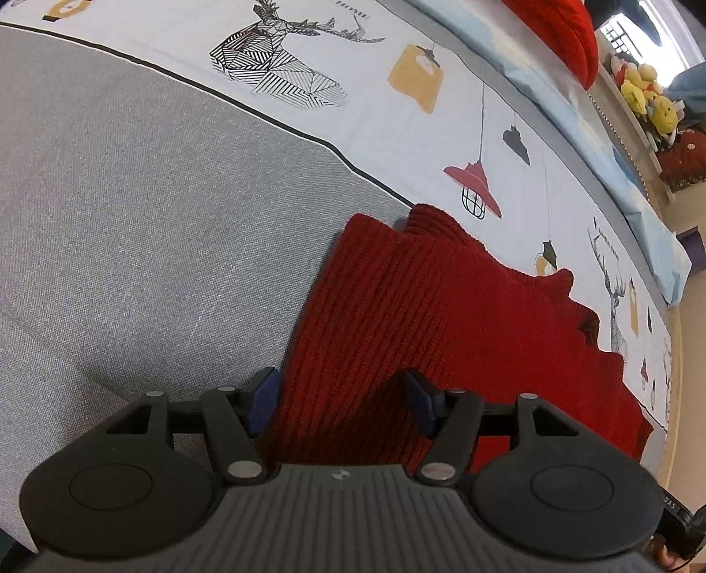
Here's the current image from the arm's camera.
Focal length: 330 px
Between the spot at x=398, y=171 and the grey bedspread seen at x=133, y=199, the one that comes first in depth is the grey bedspread seen at x=133, y=199.
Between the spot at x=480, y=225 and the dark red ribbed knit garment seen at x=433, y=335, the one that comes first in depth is the dark red ribbed knit garment seen at x=433, y=335.
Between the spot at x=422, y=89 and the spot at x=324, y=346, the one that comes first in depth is the spot at x=324, y=346.
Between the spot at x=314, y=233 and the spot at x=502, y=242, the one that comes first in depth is the spot at x=314, y=233.
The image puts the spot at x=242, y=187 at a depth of one hundred eighty-eight millimetres.
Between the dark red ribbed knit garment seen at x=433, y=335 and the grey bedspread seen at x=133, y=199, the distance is one hundred eighty-nine millimetres.
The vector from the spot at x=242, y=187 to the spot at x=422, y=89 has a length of two hundred thirty-seven millimetres.
